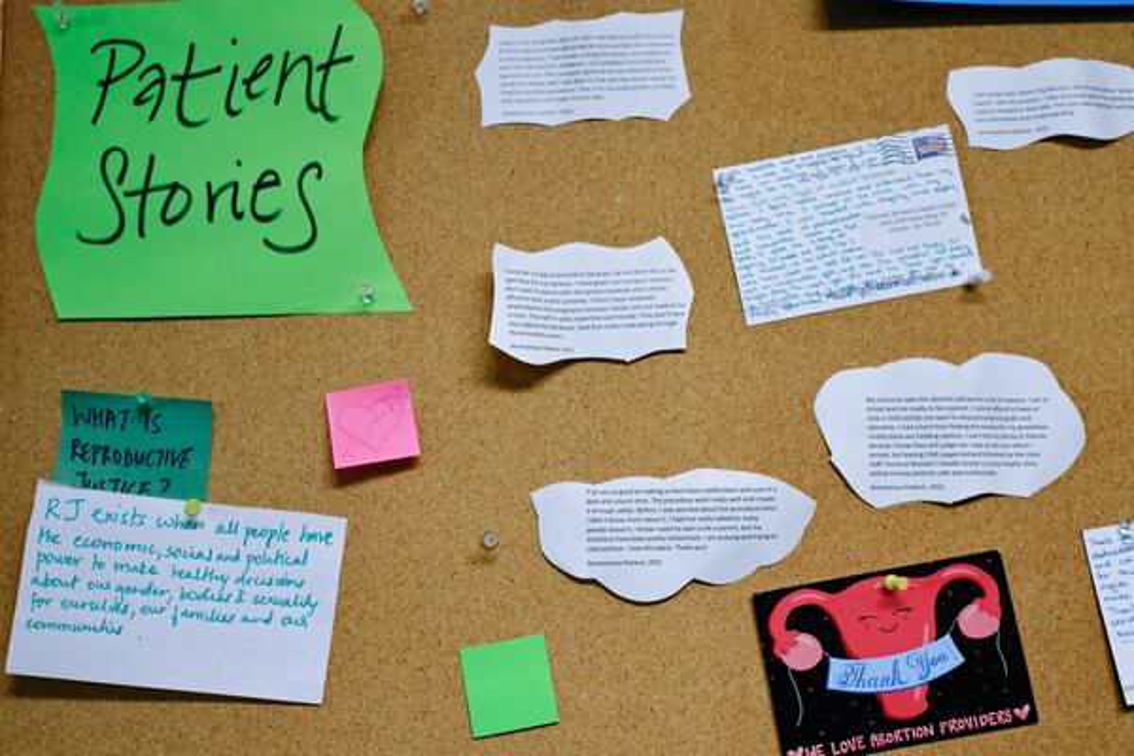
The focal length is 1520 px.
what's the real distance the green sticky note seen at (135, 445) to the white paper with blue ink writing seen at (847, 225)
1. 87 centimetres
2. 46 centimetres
2. 46 centimetres
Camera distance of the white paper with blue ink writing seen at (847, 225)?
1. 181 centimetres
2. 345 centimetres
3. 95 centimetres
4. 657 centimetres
3. 95 centimetres
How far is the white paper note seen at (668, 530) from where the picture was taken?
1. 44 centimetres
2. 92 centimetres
2. 92 centimetres
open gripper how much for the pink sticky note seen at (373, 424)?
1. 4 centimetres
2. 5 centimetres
2. 5 centimetres
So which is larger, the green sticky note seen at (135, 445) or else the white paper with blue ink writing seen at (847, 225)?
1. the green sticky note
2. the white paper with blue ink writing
2. the white paper with blue ink writing
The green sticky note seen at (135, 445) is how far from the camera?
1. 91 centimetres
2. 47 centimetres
1. 91 centimetres
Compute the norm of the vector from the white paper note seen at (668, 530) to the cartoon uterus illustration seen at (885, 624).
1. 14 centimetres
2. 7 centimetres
1. 14 centimetres
